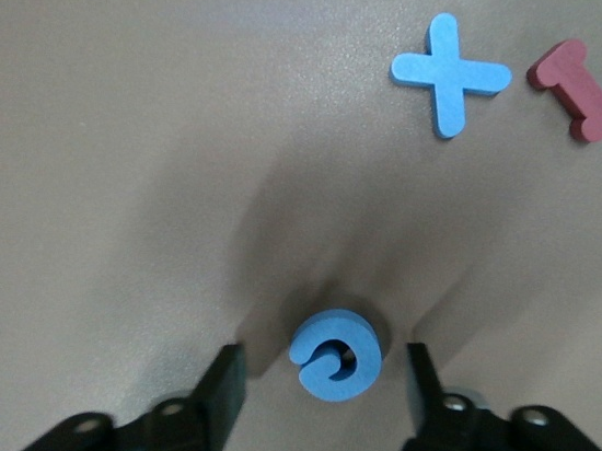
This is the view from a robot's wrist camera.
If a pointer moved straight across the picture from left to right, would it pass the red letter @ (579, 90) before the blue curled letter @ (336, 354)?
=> no
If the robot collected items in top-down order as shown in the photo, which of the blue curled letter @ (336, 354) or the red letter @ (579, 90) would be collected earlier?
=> the red letter
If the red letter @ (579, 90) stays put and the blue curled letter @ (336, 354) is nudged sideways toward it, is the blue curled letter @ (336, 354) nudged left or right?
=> right
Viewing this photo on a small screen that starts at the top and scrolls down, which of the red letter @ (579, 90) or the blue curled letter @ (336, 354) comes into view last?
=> the blue curled letter
